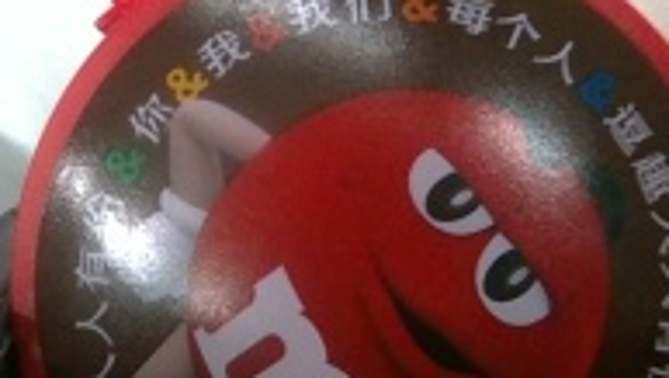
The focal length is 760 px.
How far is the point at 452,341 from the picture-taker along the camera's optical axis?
0.250ft

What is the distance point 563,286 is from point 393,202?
0.74 inches

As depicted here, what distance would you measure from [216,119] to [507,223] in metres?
0.030

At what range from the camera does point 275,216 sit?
0.244 feet

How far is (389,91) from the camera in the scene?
2.90 inches

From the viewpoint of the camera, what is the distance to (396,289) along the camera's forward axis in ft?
0.247

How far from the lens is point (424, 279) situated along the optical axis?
0.075 metres

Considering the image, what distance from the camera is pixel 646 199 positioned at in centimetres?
7.6

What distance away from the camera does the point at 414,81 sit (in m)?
0.074

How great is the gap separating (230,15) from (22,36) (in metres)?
0.097

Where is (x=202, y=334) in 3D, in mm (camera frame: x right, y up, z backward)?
(-13, -15, -75)

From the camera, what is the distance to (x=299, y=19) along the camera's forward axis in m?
0.072

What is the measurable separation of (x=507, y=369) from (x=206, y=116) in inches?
1.54

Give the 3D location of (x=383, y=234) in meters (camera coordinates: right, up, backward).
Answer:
(0.005, -0.004, -0.075)

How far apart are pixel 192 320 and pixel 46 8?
4.04 inches

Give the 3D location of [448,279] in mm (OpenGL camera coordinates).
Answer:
(11, -9, -76)

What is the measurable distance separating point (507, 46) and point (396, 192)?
0.017 meters

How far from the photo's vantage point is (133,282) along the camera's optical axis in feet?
0.243
